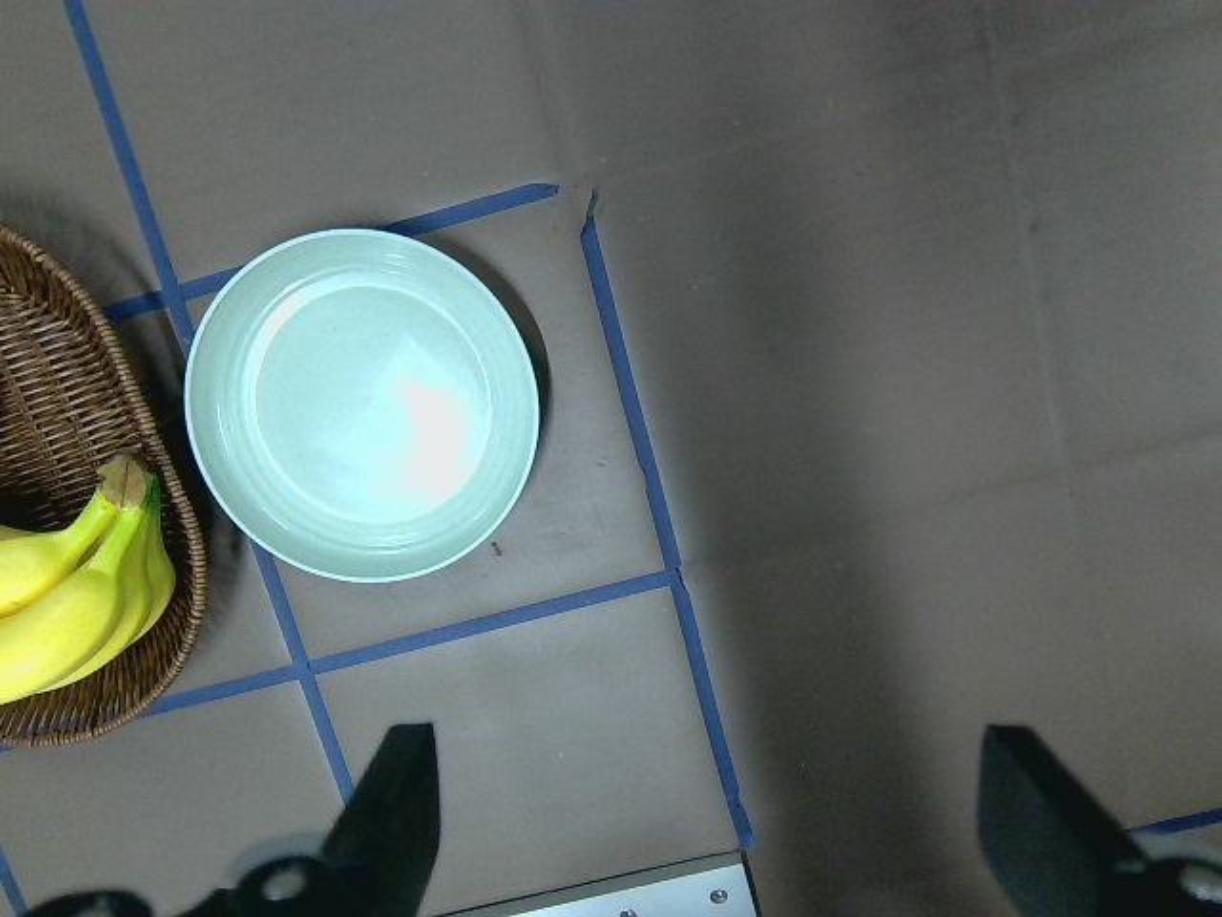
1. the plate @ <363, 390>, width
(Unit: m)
0.194
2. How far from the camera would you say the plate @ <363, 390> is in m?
0.509
